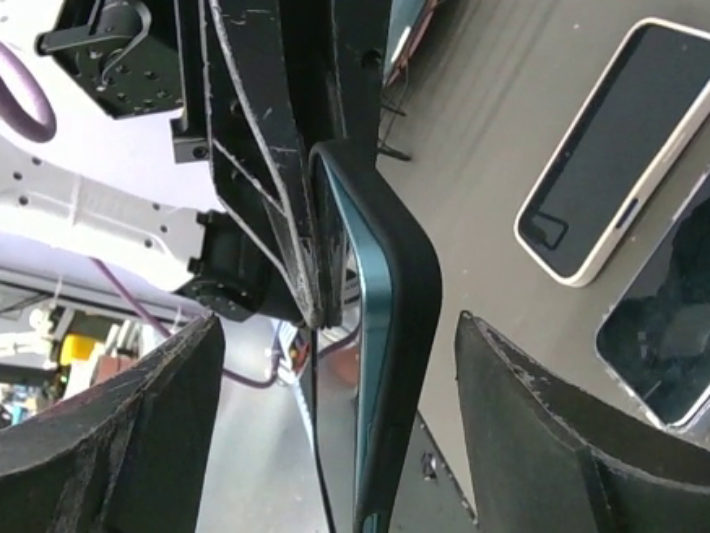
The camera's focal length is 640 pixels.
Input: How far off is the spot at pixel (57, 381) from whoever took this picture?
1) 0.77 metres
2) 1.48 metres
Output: 2)
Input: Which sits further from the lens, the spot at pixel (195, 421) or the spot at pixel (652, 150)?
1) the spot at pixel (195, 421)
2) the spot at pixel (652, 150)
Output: 2)
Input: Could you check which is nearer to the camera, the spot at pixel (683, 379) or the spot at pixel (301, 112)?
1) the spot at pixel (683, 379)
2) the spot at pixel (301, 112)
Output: 2)
